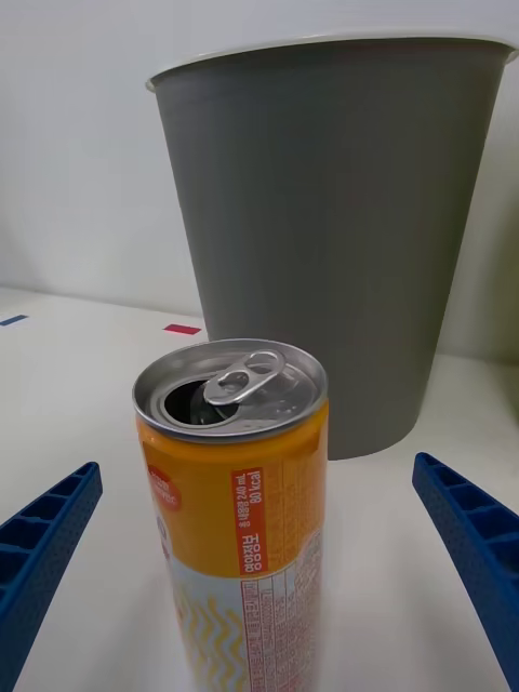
depth of the point at (248, 127) (mm): 186
the point at (25, 354) depth value (mm): 463
the point at (28, 197) depth (mm): 593
measured depth of the point at (252, 205) (mm): 206
distance camera to the point at (306, 288) (mm): 221
lens-to-point at (282, 197) distance (mm): 198
sensor-to-point at (303, 56) distance (mm): 165
